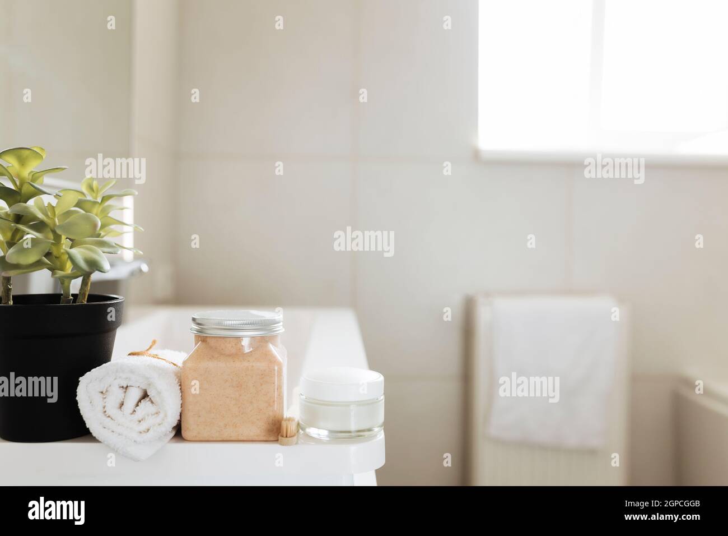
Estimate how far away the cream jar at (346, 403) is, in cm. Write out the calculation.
Edges: (298, 403), (384, 403)
Physical span ≈ 7.0 cm
Apparent span = 384 − 298 = 86 px
Focal length ≈ 560 px
Distance = focal length × physical span / apparent span = 560 × 7.0 / 86 = 45.6 cm
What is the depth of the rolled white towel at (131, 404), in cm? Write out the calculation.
Edges: (133, 355), (133, 460)
Physical span ≈ 8.0 cm
Apparent span = 460 − 355 = 105 px
Distance = focal length × physical span / apparent span = 560 × 8.0 / 105 = 42.7 cm
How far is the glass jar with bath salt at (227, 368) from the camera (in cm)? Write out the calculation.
Edges: (233, 309), (233, 441)
Physical span ≈ 10.3 cm
Apparent span = 441 − 309 = 132 px
Distance = focal length × physical span / apparent span = 560 × 10.3 / 132 = 43.7 cm
